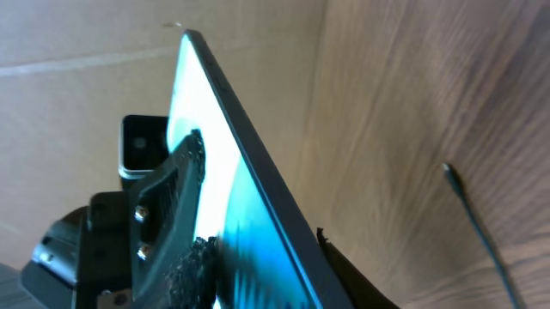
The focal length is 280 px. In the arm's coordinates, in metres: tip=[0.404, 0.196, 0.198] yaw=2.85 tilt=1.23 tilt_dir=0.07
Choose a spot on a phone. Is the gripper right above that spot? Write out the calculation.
Phone: at (241, 197)
Spot straight below the gripper: right of the picture
Gap right in the picture ≈ -0.008 m
Gap up in the picture ≈ 0.025 m
Picture right, in the arm's axes = (cos(yaw), sin(yaw)) = (cos(2.85), sin(2.85)) = (-0.958, 0.287)
Picture up, in the arm's axes = (-sin(yaw), cos(yaw)) = (-0.287, -0.958)
Move = gap right · picture right + gap up · picture up = -0.008 · (-0.958, 0.287) + 0.025 · (-0.287, -0.958) = (0.000, -0.026) m
Goal = tip + move = (0.404, 0.196) + (0.000, -0.026) = (0.404, 0.170) m
Length of the move = √(0.000² + (-0.026)²) = 0.026 m
Lined up (within 0.02 m)? 0.026 ≥ 0.02, so no
